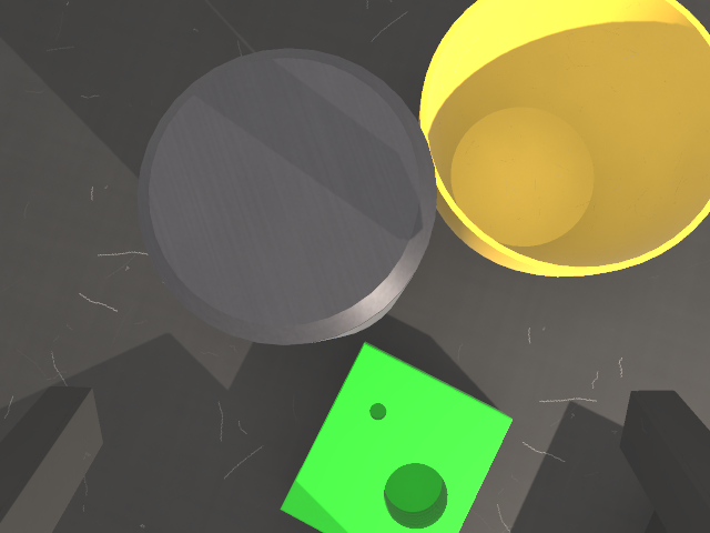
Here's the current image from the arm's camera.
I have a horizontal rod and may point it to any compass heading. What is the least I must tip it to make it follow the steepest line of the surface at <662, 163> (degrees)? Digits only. 79
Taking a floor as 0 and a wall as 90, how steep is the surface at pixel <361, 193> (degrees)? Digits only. 0
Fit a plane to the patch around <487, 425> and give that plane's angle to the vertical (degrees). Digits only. 90
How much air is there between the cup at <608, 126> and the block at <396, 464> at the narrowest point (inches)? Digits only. 1.9
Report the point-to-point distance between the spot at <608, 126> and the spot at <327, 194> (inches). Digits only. 6.0
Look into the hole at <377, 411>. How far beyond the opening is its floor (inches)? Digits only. 0.2
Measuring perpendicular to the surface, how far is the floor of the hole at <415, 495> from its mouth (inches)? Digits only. 0.8
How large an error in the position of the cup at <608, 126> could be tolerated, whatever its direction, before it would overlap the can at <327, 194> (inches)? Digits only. 0.2
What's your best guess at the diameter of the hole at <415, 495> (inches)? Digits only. 0.9
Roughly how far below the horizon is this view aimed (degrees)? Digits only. 84
